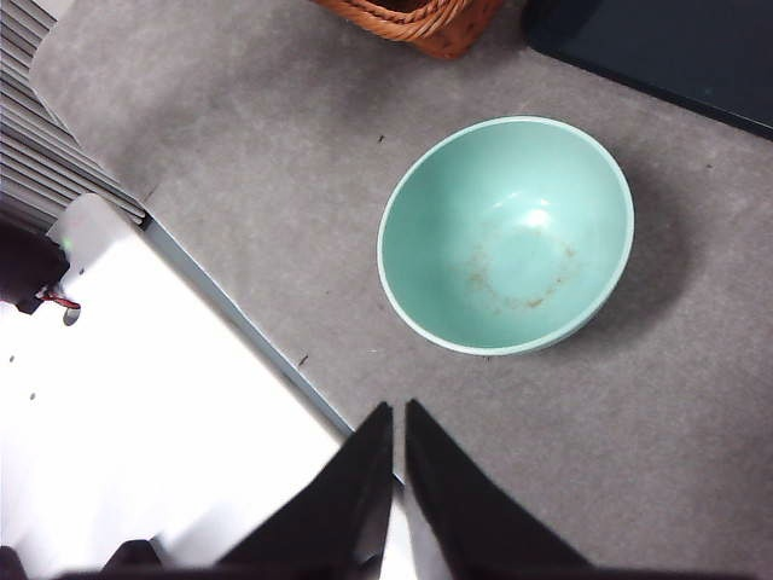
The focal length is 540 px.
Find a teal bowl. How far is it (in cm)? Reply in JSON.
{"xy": [505, 232], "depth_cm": 31.0}
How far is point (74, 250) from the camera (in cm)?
46.5
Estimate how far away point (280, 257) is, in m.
0.373
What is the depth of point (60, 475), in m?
0.388
